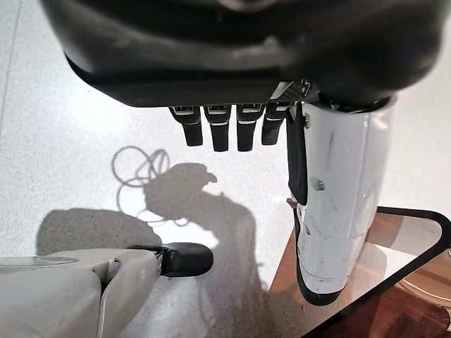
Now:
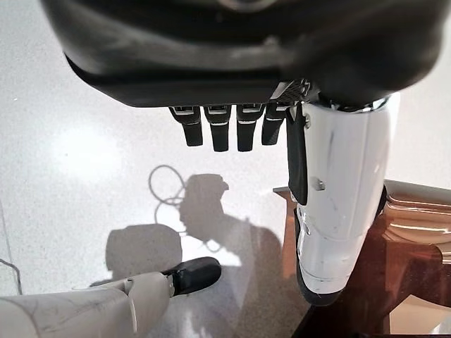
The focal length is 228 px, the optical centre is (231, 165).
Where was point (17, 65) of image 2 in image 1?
out of view
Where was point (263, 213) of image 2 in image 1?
[270, 220]
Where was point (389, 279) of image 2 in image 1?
[374, 327]
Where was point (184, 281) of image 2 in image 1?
[172, 263]
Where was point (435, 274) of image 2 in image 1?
out of view
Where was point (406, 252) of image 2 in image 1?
[398, 305]
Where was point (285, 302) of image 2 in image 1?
[265, 318]
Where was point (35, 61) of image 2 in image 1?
out of view
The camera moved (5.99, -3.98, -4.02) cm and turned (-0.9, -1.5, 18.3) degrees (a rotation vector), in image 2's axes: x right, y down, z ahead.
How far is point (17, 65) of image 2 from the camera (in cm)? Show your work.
Match in image 1: out of view, so can't triangulate
Estimated depth: about 57.7 cm
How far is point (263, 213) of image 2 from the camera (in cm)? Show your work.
Match in image 1: (270, 220)
Lens distortion: small
Corrected for the turn = (270, 220) rotated by (0.9, 1.5, -18.3) degrees = (291, 201)
Disparity in x = 291 - 263 = 28 px
Pixels from centre = 291 - 231 = 60 px
Depth = (focal length * move right - pixels from centre * move ahead) / disparity = (228 * 5.99 - 60 * (-4.02)) / 28 = (1365.72 - (-241.2)) / 28 = 1606.92 / 28 = 57.4 cm
